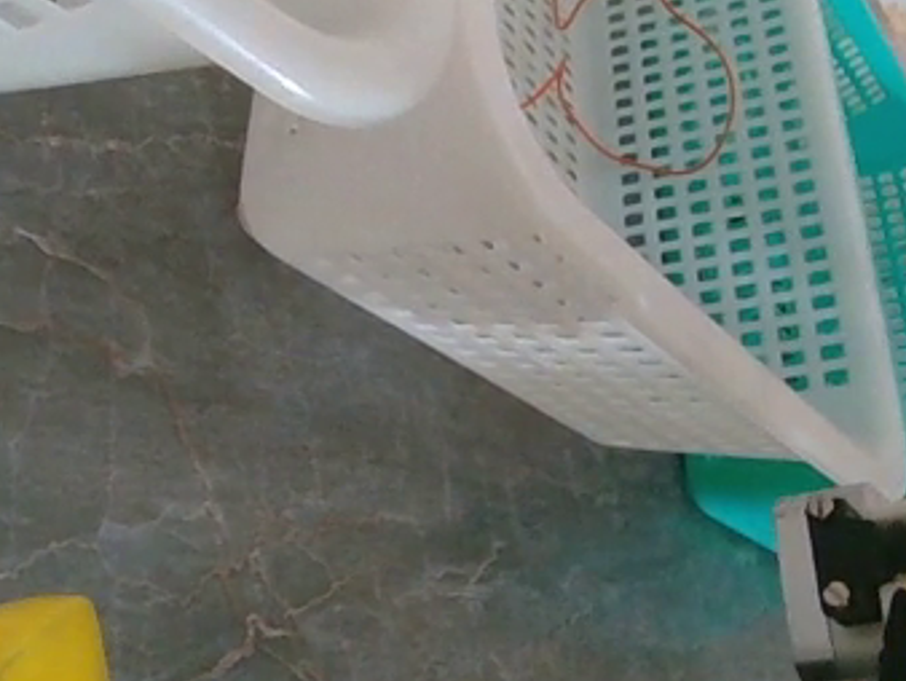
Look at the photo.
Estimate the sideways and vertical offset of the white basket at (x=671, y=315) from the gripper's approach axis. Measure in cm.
It's 3.8 centimetres right and 3.8 centimetres down.
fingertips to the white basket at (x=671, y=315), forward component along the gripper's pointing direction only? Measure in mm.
About 127 millimetres.
